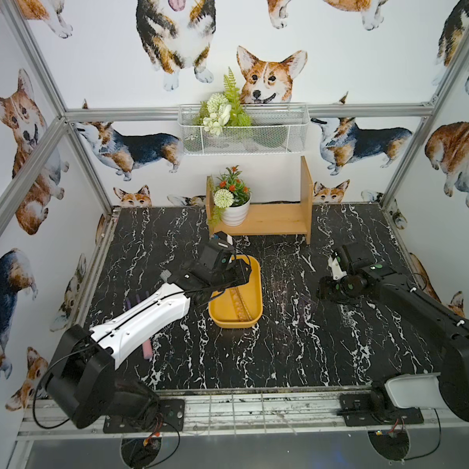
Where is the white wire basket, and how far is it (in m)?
(207, 129), 0.848 m
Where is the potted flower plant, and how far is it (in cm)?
(231, 197), 95.4 cm
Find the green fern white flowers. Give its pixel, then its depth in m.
(219, 111), 0.810 m
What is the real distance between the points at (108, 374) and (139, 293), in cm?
57.4
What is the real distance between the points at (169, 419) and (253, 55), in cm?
101.8
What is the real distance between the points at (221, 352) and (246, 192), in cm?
52.2
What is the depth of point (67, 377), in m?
0.444
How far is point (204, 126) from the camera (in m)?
0.844
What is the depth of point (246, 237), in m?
1.140
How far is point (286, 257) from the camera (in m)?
1.078
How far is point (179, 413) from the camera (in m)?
0.754
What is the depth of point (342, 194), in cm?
125.6
